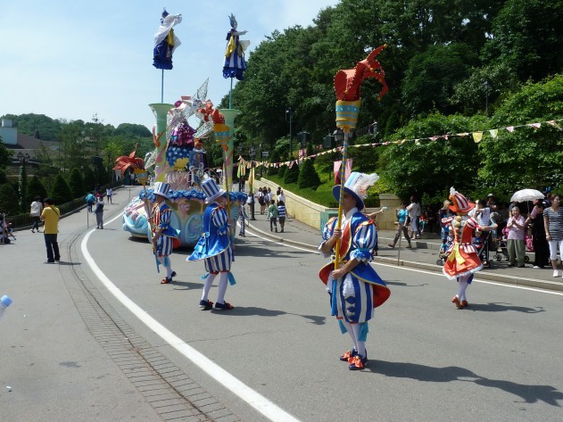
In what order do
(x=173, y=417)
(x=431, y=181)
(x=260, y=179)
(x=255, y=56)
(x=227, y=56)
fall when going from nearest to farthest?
(x=173, y=417) < (x=227, y=56) < (x=431, y=181) < (x=260, y=179) < (x=255, y=56)

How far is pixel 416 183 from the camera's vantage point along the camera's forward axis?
21.8m

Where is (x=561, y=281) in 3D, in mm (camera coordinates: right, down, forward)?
(5932, 1492, 11621)

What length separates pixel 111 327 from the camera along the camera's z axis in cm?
785

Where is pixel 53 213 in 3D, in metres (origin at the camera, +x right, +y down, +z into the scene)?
(-6.27, 0.07, 15.40)

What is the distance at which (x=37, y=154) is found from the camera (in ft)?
260

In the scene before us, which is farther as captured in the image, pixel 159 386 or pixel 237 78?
pixel 237 78

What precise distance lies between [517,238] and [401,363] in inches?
364

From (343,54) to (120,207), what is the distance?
72.3 ft

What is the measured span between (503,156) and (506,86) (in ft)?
66.6

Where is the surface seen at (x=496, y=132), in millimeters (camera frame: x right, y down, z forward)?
(5784, -2112, 14768)

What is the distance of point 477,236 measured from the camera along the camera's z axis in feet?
45.8

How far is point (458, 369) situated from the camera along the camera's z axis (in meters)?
5.86

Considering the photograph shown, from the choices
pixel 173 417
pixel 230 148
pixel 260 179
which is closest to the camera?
pixel 173 417

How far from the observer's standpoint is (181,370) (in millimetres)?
5947

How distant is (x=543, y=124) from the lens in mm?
14338

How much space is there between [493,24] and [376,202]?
21.8 metres

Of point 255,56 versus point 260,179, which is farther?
point 255,56

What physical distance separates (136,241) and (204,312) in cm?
1361

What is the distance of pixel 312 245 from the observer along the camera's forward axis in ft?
67.4

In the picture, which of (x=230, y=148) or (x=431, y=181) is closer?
(x=230, y=148)

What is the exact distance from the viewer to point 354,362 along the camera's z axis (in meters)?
5.82

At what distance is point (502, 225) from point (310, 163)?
19.6 meters
